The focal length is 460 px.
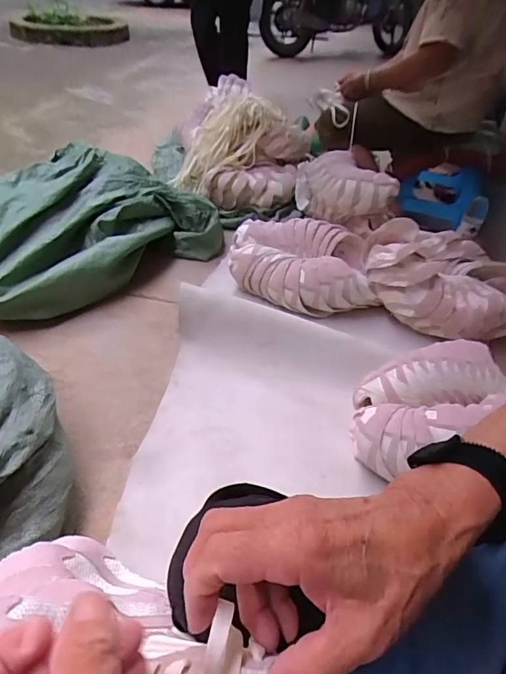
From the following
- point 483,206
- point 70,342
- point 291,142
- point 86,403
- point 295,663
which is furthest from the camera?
point 291,142

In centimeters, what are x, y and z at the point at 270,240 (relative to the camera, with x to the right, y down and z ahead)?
(5.1, -28.4, 135.1)

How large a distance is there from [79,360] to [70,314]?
18.4 cm

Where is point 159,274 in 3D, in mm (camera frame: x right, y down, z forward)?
(-279, -188, 1372)

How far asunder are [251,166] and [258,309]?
861mm

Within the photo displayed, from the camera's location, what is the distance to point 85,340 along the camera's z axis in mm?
1106

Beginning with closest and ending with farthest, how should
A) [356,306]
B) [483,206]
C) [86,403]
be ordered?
[86,403], [356,306], [483,206]

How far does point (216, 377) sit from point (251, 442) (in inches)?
6.68

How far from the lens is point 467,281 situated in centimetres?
119.8

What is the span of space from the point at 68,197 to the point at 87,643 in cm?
133.7

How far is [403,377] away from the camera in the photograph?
88.2 centimetres

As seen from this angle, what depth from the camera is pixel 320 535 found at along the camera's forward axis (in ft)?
0.692

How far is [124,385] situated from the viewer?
98.5 cm

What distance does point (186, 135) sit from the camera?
230.4 cm

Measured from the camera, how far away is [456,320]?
3.691ft

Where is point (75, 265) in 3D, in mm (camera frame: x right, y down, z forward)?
(-431, -173, 1116)

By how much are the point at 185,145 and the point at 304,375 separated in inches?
66.86

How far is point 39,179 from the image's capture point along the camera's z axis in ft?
4.329

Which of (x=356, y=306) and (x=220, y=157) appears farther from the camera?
(x=220, y=157)

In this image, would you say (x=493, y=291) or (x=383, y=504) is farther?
(x=493, y=291)

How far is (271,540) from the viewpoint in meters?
0.213

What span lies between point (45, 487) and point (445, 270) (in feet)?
3.594

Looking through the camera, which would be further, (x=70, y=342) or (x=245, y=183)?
(x=245, y=183)
